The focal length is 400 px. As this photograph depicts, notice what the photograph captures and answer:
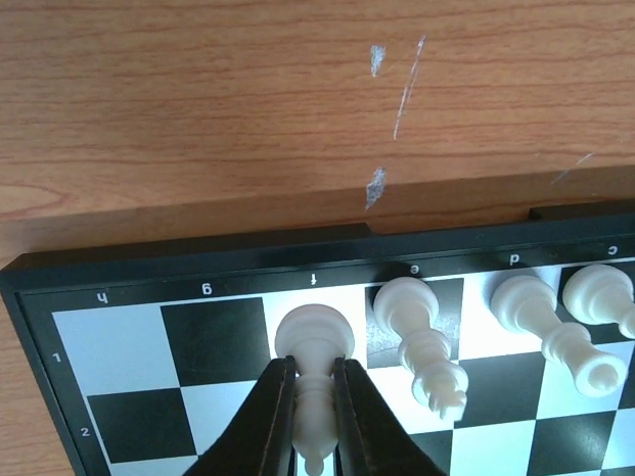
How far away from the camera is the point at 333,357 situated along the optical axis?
0.10 metres

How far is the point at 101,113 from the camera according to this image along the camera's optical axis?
116 mm

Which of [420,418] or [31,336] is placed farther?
[420,418]

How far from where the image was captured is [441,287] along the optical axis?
12.6 cm

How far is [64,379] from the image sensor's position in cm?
12.9

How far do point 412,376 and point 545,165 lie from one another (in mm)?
83

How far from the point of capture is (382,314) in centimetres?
11.9

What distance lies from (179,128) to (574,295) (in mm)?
132

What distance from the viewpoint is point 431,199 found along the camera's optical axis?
133 mm

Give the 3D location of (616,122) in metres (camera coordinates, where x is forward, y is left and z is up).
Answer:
(0.128, -0.096, 0.037)

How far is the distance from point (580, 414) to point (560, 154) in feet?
0.32

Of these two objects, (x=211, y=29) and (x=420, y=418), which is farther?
(x=420, y=418)

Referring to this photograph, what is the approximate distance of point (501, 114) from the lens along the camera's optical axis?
0.12 m

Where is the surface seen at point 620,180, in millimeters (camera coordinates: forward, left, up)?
(135, -103, 20)

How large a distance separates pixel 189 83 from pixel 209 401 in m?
0.10

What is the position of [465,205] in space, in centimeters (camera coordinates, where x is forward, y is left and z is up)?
(13.5, -5.0, 1.1)

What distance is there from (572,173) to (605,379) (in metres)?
0.07

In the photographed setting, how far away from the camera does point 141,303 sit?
0.396 ft

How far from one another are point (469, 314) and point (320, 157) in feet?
0.23

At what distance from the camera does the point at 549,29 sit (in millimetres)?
117
